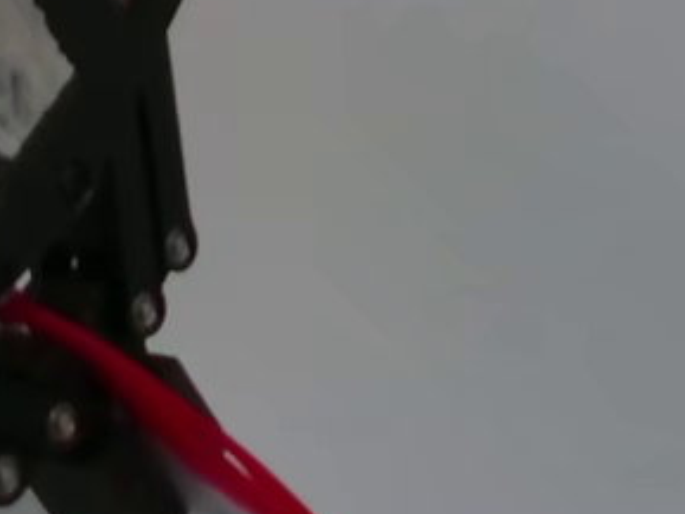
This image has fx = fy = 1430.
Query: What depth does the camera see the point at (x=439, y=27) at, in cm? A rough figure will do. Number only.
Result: 38
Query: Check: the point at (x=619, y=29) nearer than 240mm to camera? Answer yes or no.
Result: no
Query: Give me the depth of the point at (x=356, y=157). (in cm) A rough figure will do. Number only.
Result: 38
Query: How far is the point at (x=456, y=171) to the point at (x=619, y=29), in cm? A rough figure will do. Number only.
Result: 5
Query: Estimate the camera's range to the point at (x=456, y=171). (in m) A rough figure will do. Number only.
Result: 0.37
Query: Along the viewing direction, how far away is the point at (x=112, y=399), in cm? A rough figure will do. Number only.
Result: 15
